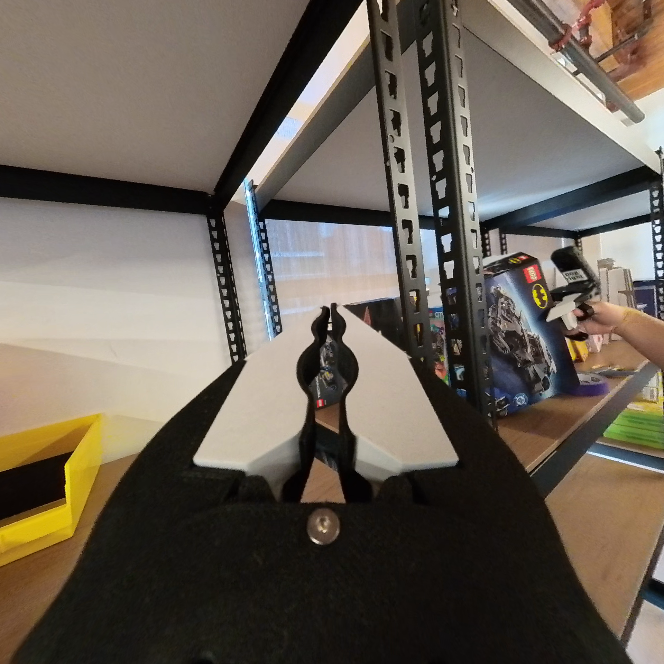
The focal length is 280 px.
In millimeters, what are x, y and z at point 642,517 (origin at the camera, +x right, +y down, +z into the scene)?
(969, 578, 869)

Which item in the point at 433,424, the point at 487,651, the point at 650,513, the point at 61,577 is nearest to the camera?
the point at 487,651

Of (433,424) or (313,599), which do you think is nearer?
(313,599)

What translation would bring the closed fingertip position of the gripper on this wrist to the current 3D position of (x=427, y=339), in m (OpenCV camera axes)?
(0.089, 0.021, 0.104)

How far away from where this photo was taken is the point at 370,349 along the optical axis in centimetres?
10.0

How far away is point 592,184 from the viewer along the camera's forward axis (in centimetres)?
106.5

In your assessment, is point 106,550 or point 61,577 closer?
point 106,550

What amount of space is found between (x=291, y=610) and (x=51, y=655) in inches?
1.35

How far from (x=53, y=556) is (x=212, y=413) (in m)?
0.488

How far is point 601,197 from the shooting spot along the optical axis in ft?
3.487

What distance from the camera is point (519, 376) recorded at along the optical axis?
0.517 m

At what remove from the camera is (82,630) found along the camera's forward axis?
3.9cm

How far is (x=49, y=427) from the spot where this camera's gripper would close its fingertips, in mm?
725

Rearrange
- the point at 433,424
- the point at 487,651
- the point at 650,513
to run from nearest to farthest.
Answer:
the point at 487,651, the point at 433,424, the point at 650,513

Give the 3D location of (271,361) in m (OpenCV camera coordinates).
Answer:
(-0.021, 0.010, 0.095)

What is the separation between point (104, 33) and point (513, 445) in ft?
2.462

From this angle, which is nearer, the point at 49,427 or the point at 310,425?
the point at 310,425

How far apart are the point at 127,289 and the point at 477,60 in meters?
0.752

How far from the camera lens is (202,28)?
0.310m

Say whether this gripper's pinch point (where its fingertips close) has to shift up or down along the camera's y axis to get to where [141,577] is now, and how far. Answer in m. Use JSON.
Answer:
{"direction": "down", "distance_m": 0.053}

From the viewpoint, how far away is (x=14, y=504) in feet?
1.405

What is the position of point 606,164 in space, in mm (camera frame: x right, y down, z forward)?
(854, -521, 866)

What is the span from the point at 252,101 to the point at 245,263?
1.334 ft

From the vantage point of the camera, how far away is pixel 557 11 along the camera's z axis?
5.699 feet

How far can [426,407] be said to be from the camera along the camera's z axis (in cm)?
7.7

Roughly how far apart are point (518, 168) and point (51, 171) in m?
1.111

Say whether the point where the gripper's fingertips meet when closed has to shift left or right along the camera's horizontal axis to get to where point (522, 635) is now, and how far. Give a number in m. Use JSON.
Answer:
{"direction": "right", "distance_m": 0.027}
